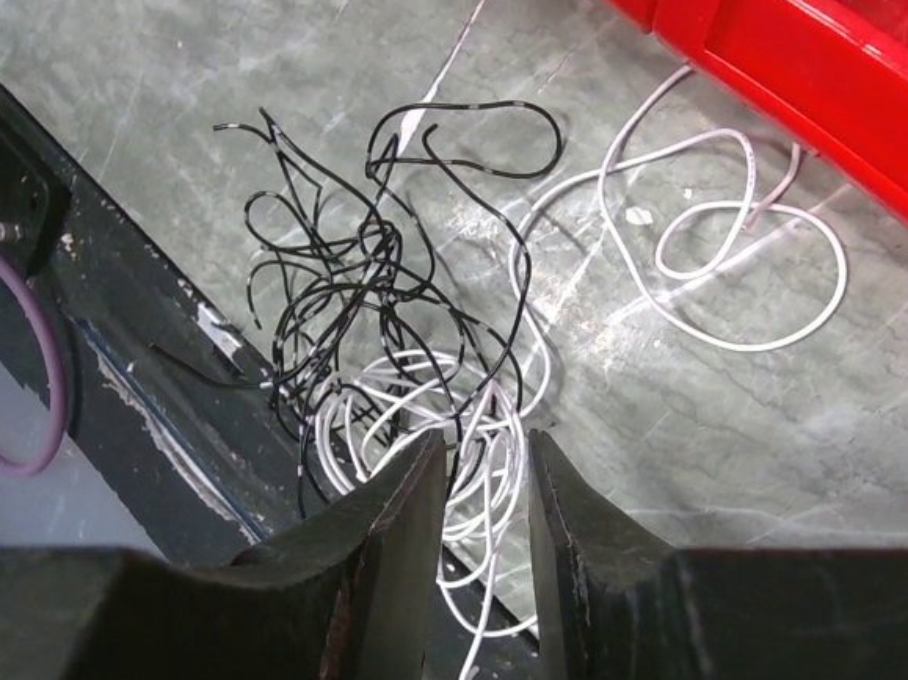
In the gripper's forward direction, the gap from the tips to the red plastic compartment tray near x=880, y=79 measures 1.4 in.
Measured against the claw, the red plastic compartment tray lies right.
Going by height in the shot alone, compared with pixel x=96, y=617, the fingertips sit higher.
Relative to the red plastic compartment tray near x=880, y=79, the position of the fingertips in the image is lower.
